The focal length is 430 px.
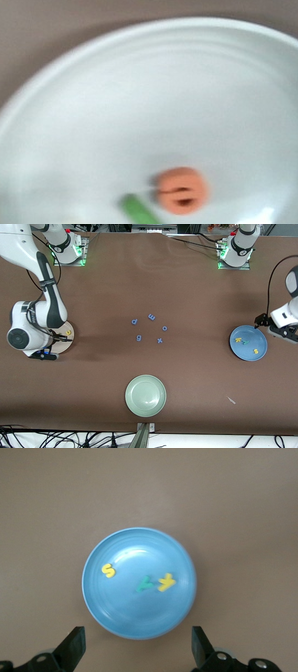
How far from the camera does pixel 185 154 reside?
218 millimetres

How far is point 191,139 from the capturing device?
215 mm

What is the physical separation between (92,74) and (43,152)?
0.155ft

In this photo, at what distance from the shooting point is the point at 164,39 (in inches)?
7.15

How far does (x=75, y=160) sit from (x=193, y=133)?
0.197ft

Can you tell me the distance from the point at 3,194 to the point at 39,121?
0.139ft

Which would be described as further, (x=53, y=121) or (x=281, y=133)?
(x=281, y=133)

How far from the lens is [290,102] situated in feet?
0.687

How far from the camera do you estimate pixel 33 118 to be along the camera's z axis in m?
0.189

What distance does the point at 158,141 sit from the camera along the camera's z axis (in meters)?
0.213

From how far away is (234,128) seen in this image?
21.5 cm

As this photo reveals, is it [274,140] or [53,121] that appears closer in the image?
[53,121]

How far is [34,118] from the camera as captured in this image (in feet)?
0.623

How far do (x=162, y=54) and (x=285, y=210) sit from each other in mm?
118

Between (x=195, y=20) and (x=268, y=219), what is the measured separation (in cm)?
13.1

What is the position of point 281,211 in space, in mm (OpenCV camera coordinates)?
(74, 56, 241)

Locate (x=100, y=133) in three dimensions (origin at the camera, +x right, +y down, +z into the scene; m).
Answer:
(-0.023, 0.010, 0.206)

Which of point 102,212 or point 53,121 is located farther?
point 102,212

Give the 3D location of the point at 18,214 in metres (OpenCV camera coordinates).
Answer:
(-0.067, 0.052, 0.215)

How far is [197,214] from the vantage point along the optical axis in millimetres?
235

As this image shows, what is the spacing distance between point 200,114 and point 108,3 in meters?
0.068
